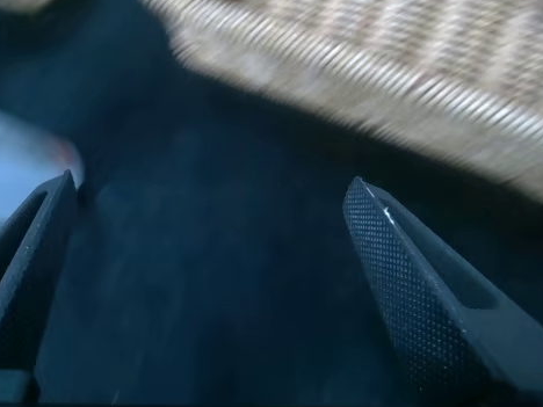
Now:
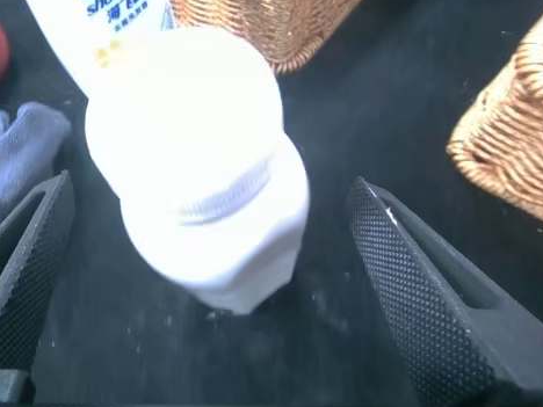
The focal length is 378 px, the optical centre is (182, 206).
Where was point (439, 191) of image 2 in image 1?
[174, 83]
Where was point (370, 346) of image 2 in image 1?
[142, 220]
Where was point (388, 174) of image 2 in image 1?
[136, 79]
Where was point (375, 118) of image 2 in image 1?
[120, 30]
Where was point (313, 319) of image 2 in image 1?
[102, 213]
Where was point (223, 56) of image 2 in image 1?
out of view
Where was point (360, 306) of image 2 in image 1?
[131, 193]
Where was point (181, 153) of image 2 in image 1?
out of view
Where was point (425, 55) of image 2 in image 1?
out of view
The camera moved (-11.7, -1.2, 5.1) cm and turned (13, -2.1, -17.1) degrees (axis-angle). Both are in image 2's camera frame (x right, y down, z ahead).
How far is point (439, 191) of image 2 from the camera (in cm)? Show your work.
Match in image 1: (174, 83)
Lens distortion: small
Corrected for the turn = (174, 83) rotated by (-13, 2.1, 17.1) degrees = (210, 176)
Shift in x = 210 - 439 = -229 px
Pixels from centre = 210 - 182 = 28 px
Depth = (focal length * move right - pixels from centre * move ahead) / shift = (378 * (-11.7) - 28 * 5.1) / (-229) = (-4422.6 - 142.8) / (-229) = -4565.4 / (-229) = 19.9 cm
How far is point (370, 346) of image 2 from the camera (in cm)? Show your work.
Match in image 1: (142, 220)
Lens distortion: small
Corrected for the turn = (142, 220) rotated by (-13, 2.1, 17.1) degrees = (139, 296)
Shift in x = 139 - 370 = -231 px
Pixels from centre = 139 - 182 = -43 px
Depth = (focal length * move right - pixels from centre * move ahead) / shift = (378 * (-11.7) - (-43) * 5.1) / (-231) = (-4422.6 - (-219.3)) / (-231) = -4203.3 / (-231) = 18.2 cm
